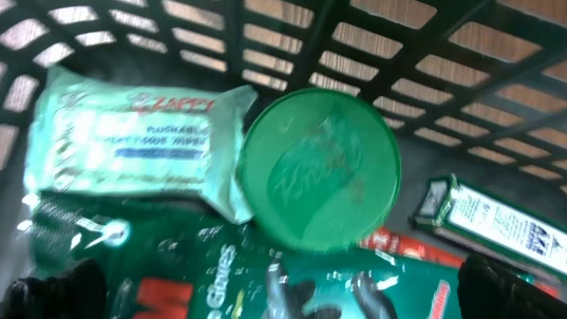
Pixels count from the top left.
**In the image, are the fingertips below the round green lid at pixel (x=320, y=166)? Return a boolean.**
True.

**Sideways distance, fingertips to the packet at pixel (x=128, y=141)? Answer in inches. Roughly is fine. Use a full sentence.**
The side-to-side move that centers the gripper on the packet at pixel (x=128, y=141) is 3 inches to the left.

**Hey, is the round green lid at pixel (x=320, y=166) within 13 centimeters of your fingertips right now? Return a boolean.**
true

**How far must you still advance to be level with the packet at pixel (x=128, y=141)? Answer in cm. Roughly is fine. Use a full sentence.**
The forward distance from the fingertips along the gripper's axis to the packet at pixel (x=128, y=141) is 10 centimeters.

